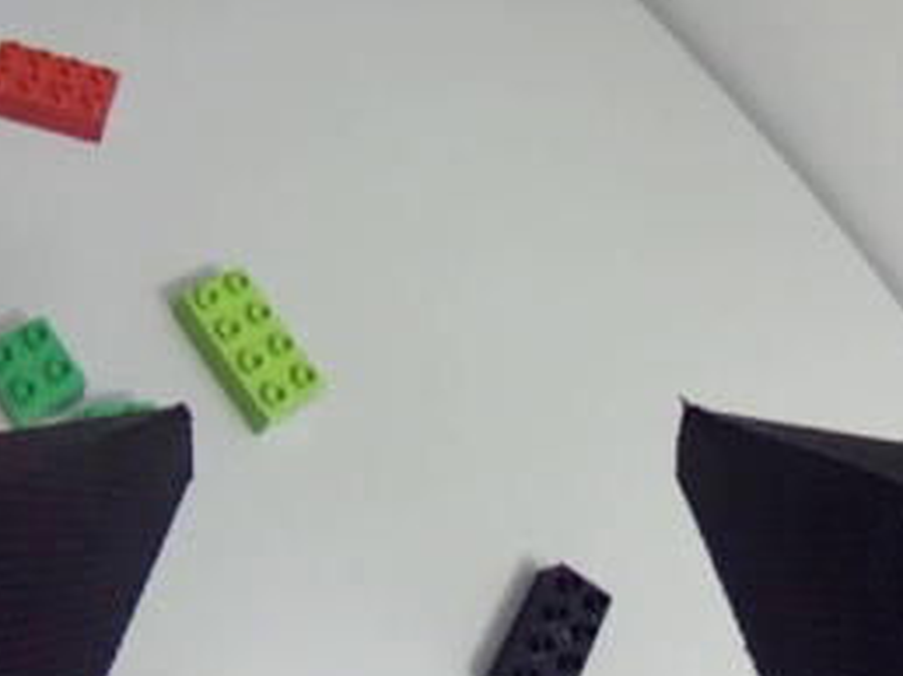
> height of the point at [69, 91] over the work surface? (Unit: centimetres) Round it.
2 centimetres
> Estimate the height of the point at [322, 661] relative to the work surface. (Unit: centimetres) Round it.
0 centimetres
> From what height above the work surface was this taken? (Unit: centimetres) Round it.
30 centimetres
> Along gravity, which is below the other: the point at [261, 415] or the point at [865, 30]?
the point at [261, 415]
